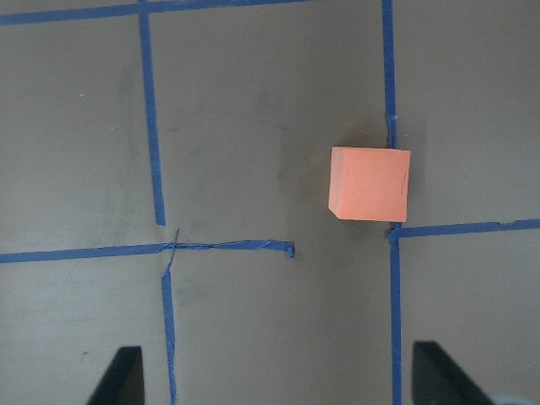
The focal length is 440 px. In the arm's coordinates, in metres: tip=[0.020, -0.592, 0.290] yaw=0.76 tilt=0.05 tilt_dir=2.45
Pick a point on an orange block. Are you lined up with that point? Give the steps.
Orange block: pixel (368, 191)
Spot straight below the gripper: (258, 234)
Error right in the image ≈ 0.096 m
Error up in the image ≈ 0.046 m
Image right, in the arm's axes = (cos(yaw), sin(yaw)) = (cos(0.76), sin(0.76)) = (0.725, 0.689)
Image up, in the arm's axes = (-sin(yaw), cos(yaw)) = (-0.689, 0.725)
Move = error right × image right + error up × image up = 0.096 × (0.725, 0.689) + 0.046 × (-0.689, 0.725) = (0.038, 0.099) m
Target = tip + move = (0.020, -0.592) + (0.038, 0.099) = (0.058, -0.493) m
Length of the move = √(0.038² + 0.099²) = 0.106 m
Lined up (within 0.02 m)? 0.106 ≥ 0.02, so no
